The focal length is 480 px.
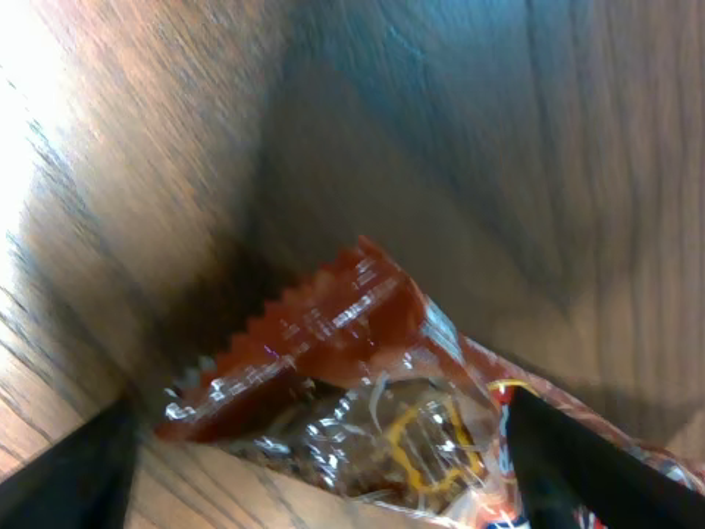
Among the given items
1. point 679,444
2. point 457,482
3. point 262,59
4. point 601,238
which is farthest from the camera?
point 679,444

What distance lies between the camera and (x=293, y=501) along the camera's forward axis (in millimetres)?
120

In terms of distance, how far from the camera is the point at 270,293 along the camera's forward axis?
94 millimetres

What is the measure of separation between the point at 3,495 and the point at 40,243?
3.7 cm

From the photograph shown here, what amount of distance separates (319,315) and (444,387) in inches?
1.13

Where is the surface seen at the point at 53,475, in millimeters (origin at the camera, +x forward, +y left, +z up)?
(64, 43, -30)

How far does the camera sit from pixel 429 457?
0.097 m

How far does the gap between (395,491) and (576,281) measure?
0.072 meters

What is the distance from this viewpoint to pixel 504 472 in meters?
0.104

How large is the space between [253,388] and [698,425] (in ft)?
0.608

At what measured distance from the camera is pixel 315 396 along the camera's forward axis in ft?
0.276

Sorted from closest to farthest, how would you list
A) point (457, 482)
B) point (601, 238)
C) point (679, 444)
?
point (457, 482), point (601, 238), point (679, 444)

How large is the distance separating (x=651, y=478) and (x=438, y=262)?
54 mm

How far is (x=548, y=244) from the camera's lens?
0.119m

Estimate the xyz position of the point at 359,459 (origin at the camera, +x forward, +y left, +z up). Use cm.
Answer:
(9.1, -0.1, -3.7)

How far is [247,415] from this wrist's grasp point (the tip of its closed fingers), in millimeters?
17

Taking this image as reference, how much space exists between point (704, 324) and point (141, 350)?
6.66 inches

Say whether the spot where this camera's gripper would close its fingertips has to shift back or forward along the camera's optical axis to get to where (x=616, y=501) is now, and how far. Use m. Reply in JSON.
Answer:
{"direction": "back", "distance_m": 0.029}

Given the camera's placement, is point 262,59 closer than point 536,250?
Yes

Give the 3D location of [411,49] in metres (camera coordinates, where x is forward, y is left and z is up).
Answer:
(0.086, -0.010, 0.038)

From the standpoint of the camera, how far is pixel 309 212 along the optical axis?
3.56 inches

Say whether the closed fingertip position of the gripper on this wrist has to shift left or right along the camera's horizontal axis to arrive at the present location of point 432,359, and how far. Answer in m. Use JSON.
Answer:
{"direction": "right", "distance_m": 0.024}

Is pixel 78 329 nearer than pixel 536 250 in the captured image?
Yes

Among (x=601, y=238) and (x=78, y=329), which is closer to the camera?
(x=78, y=329)

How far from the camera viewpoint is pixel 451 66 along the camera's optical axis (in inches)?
3.56

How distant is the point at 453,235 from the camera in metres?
0.107

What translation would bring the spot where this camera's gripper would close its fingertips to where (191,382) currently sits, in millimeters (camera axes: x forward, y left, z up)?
(0, 23, 10)
